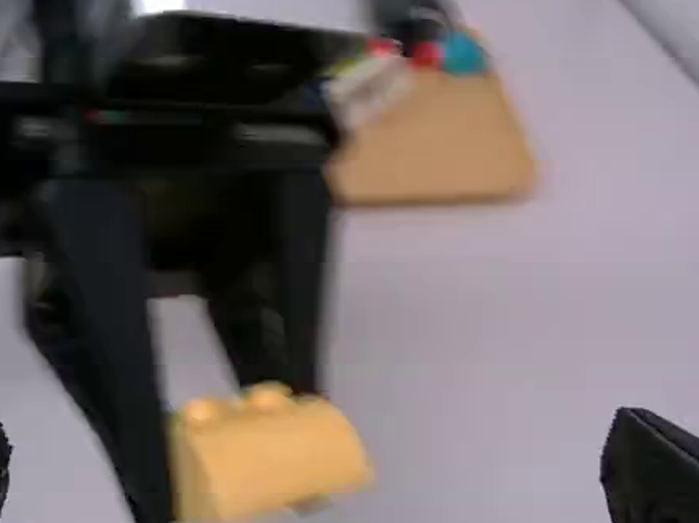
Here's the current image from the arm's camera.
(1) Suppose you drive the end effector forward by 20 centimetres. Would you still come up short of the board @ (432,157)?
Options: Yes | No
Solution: Yes
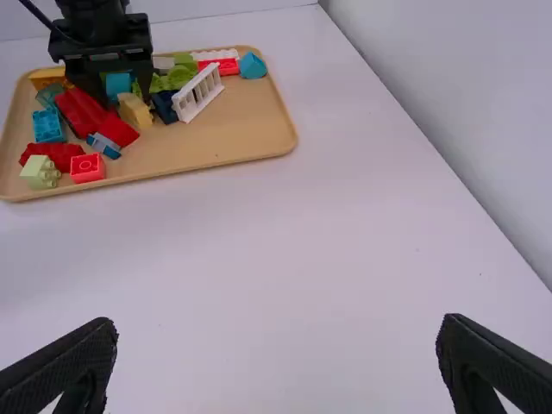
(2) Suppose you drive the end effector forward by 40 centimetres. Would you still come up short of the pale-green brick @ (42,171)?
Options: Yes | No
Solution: No
